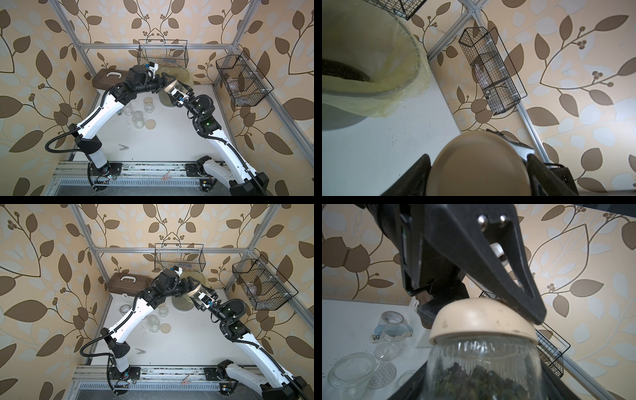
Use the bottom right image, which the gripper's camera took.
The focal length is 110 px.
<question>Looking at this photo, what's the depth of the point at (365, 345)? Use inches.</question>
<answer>About 17.7in from the camera.</answer>
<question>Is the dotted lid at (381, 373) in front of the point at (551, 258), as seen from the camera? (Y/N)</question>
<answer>Y</answer>
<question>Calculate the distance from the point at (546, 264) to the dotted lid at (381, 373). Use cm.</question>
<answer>They're about 80.0cm apart.</answer>
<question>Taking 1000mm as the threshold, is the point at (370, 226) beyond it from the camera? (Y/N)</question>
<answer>N</answer>
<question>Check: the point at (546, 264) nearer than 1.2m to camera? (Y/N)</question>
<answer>Y</answer>
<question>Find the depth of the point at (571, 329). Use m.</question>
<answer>Its depth is about 0.441m.</answer>
